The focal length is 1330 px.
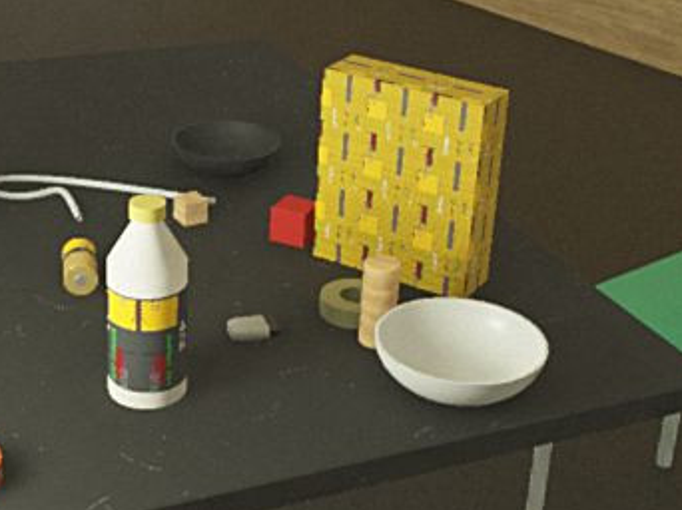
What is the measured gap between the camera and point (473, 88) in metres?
1.300

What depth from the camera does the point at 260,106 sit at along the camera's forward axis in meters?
1.825

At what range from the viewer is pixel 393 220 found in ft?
4.442

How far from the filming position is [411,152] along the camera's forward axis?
4.310 ft

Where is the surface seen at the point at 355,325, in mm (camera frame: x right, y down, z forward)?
(14, 68, 1283)

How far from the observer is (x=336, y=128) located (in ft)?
4.426

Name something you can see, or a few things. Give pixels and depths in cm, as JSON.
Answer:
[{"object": "box", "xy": [409, 172], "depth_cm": 132.3}, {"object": "battery", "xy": [80, 267], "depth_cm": 129.8}]

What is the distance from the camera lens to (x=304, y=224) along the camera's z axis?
1.422 m

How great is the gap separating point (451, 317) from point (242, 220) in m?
0.332

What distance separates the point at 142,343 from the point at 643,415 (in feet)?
1.498

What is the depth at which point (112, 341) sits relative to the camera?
1.126m

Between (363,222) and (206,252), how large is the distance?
17.4cm

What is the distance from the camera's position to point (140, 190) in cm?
153.6

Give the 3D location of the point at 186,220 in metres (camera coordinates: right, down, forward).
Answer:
(-0.170, -0.039, 1.464)
